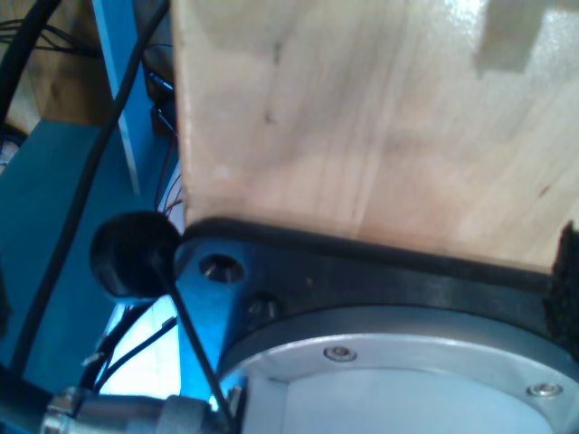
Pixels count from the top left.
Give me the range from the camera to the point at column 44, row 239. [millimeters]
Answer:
approximately 999 millimeters
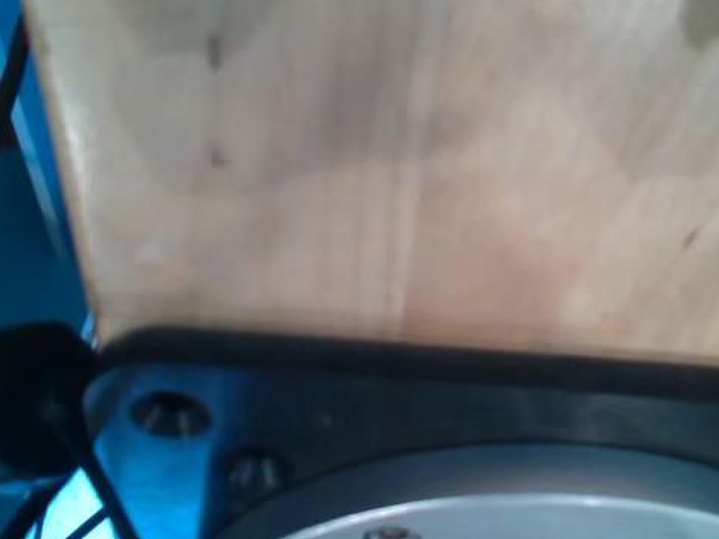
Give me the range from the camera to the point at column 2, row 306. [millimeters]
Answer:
approximately 1019 millimeters
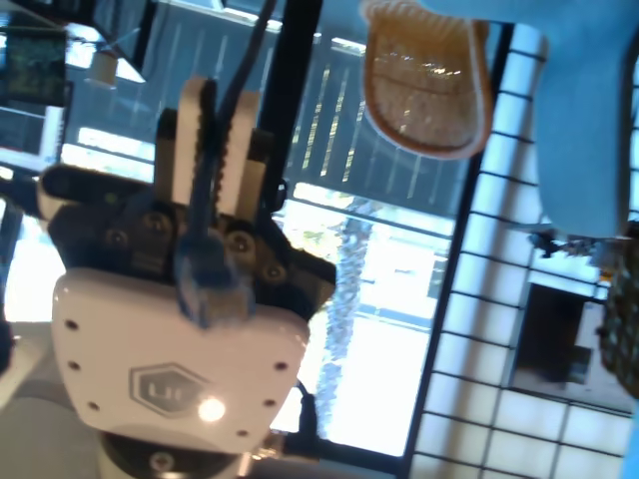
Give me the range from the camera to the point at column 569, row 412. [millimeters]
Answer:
approximately 2070 millimeters
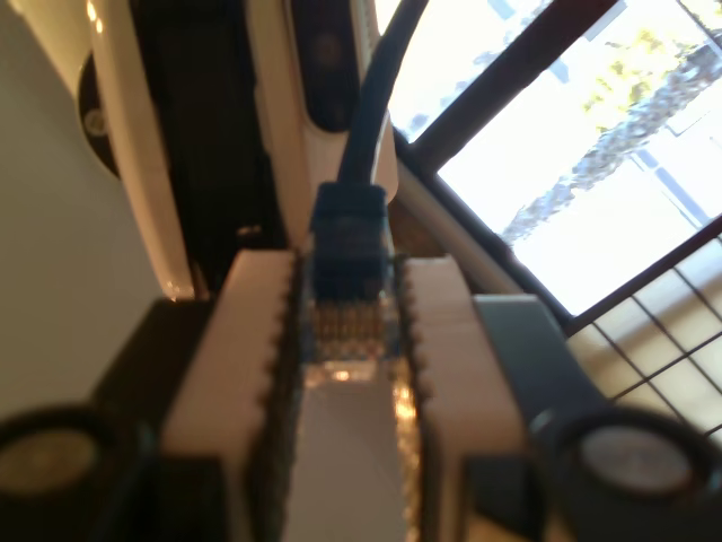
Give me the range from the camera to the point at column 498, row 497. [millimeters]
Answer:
approximately 71 millimeters
